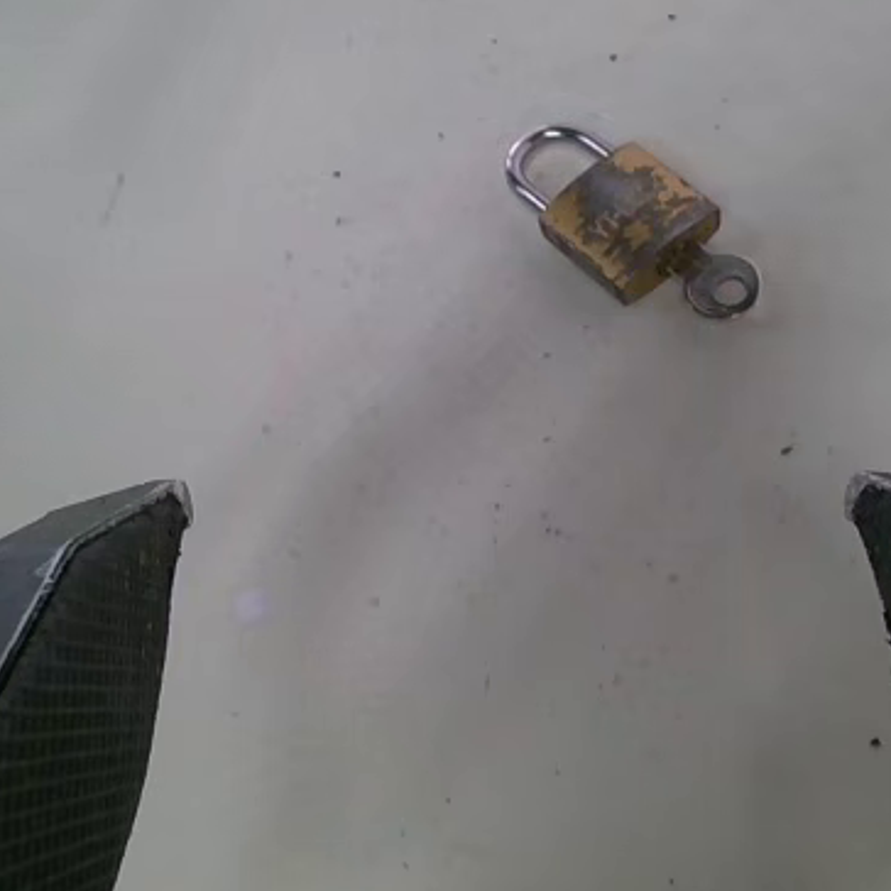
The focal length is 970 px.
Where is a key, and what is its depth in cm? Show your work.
Position in the image: (720, 287)
Edge pixels: (689, 276), (757, 298)
Apparent size = √((757 − 689)² + (298 − 276)²) = 71 px
Actual size ≈ 1.1 cm
Depth = focal length × actual size / apparent size = 970 × 1.1 / 71 = 15.0 cm
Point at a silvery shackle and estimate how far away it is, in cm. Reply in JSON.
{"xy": [539, 157], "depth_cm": 17.9}
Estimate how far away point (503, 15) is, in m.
0.20
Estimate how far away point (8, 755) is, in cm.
6.2
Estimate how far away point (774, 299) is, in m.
0.15
